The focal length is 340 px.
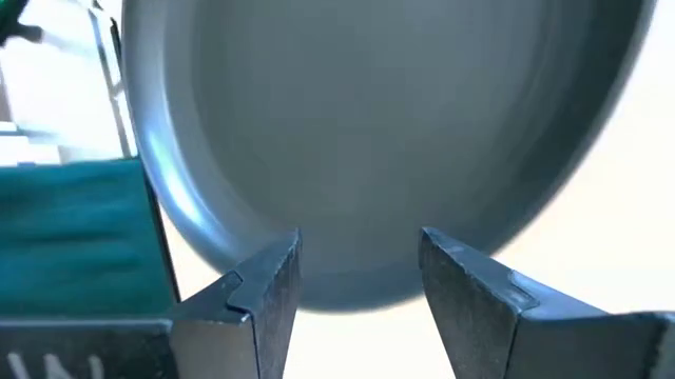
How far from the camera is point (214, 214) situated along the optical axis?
201 millimetres

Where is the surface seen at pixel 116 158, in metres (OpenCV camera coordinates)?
(-0.193, -0.027, 0.303)

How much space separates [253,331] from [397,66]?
0.127 metres

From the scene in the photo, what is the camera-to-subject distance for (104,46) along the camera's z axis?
29.9 centimetres

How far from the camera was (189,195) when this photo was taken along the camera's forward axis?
20.5 cm

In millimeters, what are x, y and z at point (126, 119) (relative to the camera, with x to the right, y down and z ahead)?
(-176, -59, 290)

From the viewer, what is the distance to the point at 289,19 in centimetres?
18.2

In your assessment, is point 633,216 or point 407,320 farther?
point 407,320

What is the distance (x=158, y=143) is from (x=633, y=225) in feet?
0.768

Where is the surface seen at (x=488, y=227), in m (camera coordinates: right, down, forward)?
(0.058, 0.015, 0.130)

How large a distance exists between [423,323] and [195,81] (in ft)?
0.644

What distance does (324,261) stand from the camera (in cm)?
17.6

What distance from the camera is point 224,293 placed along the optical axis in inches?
2.59

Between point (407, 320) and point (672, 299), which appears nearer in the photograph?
point (672, 299)

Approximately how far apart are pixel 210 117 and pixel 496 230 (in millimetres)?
175

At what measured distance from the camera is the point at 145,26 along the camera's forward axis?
8.73 inches

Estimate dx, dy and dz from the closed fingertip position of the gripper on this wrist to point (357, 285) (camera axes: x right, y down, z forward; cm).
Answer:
(0.0, 2.7, 5.4)

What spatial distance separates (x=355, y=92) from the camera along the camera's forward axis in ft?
0.536

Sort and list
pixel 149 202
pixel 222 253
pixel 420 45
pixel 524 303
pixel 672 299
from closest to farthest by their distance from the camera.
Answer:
pixel 524 303 → pixel 672 299 → pixel 420 45 → pixel 222 253 → pixel 149 202

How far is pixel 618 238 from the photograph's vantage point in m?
0.113

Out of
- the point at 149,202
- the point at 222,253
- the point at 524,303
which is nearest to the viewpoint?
the point at 524,303

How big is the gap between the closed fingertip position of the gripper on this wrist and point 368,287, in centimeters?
5.8

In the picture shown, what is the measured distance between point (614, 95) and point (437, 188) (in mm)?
65

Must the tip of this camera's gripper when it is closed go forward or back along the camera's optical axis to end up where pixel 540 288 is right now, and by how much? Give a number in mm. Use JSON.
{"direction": "back", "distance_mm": 43}

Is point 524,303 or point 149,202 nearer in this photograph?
point 524,303

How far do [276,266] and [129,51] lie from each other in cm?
21.3

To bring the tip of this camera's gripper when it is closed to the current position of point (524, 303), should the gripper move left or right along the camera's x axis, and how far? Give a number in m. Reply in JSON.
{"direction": "right", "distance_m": 0.023}
